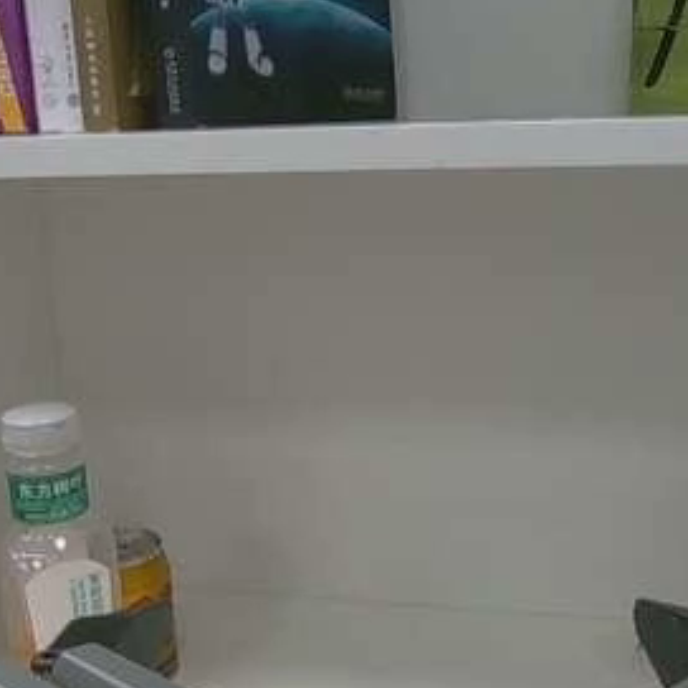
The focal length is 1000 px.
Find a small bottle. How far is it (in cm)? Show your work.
Pixel: (59, 577)
Endpoints: (9, 532), (107, 526)
Size in the image = sqrt((107 - 9)**2 + (532 - 526)**2) = 98 px
Actual size ~ 5.1 cm
Distance from the camera = focal length * actual size / size in the image = 1000 * 5.1 / 98 = 52.0 cm
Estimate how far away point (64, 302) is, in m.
0.723
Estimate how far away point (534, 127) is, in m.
0.386
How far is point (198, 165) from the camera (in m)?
0.409
